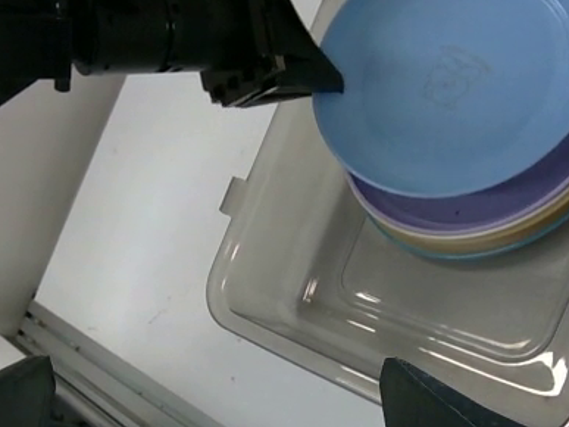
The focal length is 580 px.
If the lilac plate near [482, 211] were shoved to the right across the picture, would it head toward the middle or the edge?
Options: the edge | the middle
the edge
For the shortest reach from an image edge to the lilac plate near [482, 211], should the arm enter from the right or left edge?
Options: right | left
right
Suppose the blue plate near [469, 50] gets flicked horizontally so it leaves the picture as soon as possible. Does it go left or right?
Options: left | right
right
